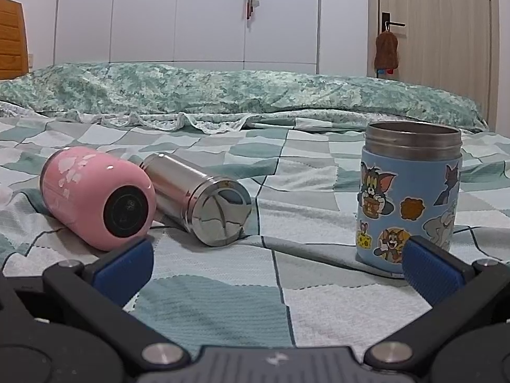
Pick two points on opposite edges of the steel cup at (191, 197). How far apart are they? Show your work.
Real size ≈ 5.2 cm
Edges: (180, 225), (203, 171)
Size in the image = √((203 - 180)² + (225 - 171)²) = 59 px
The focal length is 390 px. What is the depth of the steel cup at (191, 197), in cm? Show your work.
Depth = focal length × real size / size in the image = 390 × 5.2 / 59 = 34.4 cm
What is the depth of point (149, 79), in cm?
123.1
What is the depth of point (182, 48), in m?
2.207
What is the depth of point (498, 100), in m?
2.268
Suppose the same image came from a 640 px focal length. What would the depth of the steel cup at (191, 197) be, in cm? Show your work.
Depth = focal length × real size / size in the image = 640 × 5.2 / 59 = 56.4 cm
